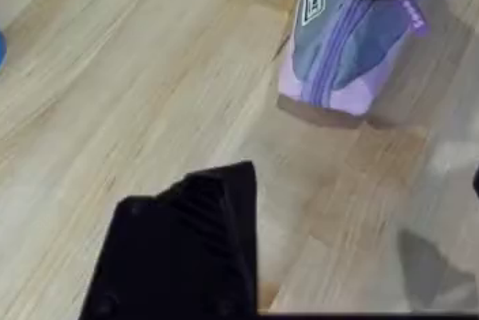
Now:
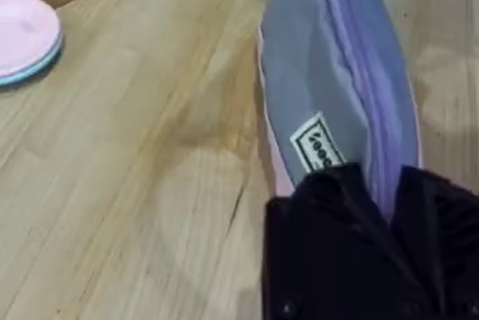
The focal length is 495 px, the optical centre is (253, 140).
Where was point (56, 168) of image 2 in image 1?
[174, 3]
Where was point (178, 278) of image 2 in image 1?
[235, 80]
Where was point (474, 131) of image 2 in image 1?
[472, 26]
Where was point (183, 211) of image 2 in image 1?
[246, 43]
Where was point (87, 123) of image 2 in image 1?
out of view
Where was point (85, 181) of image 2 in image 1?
[190, 14]
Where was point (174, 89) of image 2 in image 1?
out of view
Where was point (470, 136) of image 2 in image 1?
[467, 29]
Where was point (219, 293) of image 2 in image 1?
[257, 93]
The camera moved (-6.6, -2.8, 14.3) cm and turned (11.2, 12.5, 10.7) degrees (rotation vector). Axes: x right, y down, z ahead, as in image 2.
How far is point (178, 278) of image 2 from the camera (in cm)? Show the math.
Same point in image 1: (235, 80)
Lens distortion: small
With the camera's turn undone = (235, 80) rotated by (-11.2, -12.5, -10.7) degrees = (123, 191)
Disparity in y = 191 − 278 = -87 px
Pixels from centre = 191 − 140 = 51 px
Depth = (focal length × move down − pixels from centre × move ahead) / disparity = (495 × (-2.8) − 51 × 14.3) / (-87) = (-1386 − 729.3) / (-87) = -2115.3 / (-87) = 24.3 cm
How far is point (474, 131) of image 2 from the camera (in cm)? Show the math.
Same point in image 1: (472, 26)
Lens distortion: small
With the camera's turn undone = (472, 26) rotated by (-11.2, -12.5, -10.7) degrees = (335, 103)
Disparity in x = 335 − 474 = -139 px
Pixels from centre = 335 − 253 = 82 px
Depth = (focal length × move right − pixels from centre × move ahead) / disparity = (495 × (-6.6) − 82 × 14.3) / (-139) = (-3267 − 1172.6) / (-139) = -4439.6 / (-139) = 31.9 cm
